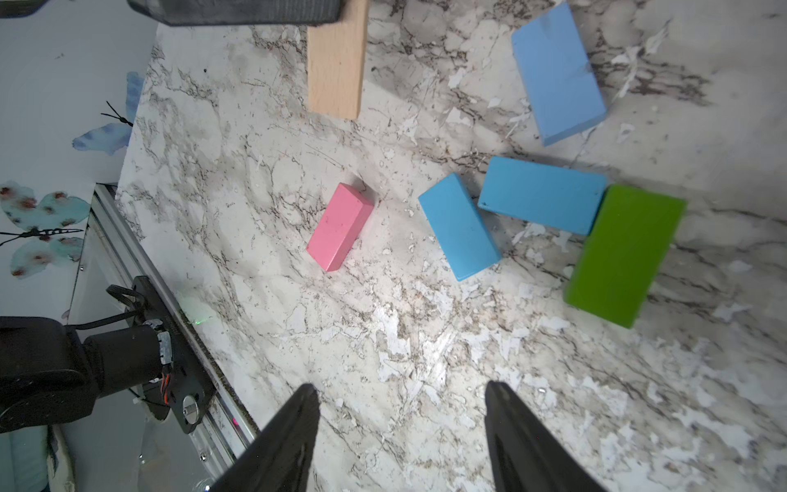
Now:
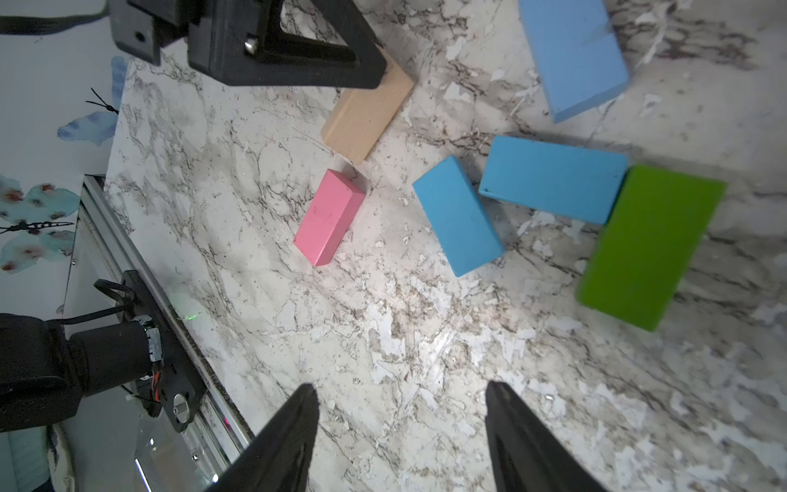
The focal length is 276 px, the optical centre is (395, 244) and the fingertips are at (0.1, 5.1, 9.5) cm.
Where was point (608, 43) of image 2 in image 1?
[589, 79]
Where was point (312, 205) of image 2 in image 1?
[325, 215]
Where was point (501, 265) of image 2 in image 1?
[497, 271]
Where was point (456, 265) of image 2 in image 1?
[458, 270]
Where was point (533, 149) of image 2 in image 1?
[525, 168]
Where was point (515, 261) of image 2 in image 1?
[511, 267]
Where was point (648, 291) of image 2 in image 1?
[625, 294]
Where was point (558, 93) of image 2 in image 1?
[546, 120]
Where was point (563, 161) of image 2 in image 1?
[551, 180]
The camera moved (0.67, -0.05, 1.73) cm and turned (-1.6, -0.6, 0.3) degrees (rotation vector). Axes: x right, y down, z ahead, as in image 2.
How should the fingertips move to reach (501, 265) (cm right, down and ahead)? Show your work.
Same point in image 1: (497, 271)
Lens distortion: small
Without the rotation = (497, 271) rotated by (1.6, 0.6, -0.3) degrees = (500, 263)
Parallax in y = 263 - 265 = -2 px, too small to triangulate
Depth ≈ 15.5 cm
Right of the camera = (x - centre x) × depth / focal length = (501 - 395) × 15.5 / 276 = 6.0 cm
Down from the camera = (y - centre y) × depth / focal length = (265 - 244) × 15.5 / 276 = 1.2 cm
Offset = (right, down, depth) - fingertips = (6.0, 1.2, 15.5) - (0.1, 5.1, 9.5) = (5.9, -3.9, 6.0) cm
Would closing now pinch that exact spot? no
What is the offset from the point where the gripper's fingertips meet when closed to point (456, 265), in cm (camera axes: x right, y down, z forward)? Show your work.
Same point in image 1: (458, 270)
Lens distortion: small
Without the rotation = (458, 270) rotated by (1.6, 0.6, -0.3) degrees = (461, 262)
Parallax in x = 461 - 456 = 5 px, too small to triangulate
Depth ≈ 15.2 cm
Right of the camera = (x - centre x) × depth / focal length = (456 - 395) × 15.2 / 276 = 3.4 cm
Down from the camera = (y - centre y) × depth / focal length = (265 - 244) × 15.2 / 276 = 1.2 cm
Offset = (right, down, depth) - fingertips = (3.4, 1.2, 15.2) - (0.1, 5.1, 9.5) = (3.3, -3.9, 5.7) cm
Would closing now pinch that exact spot? no
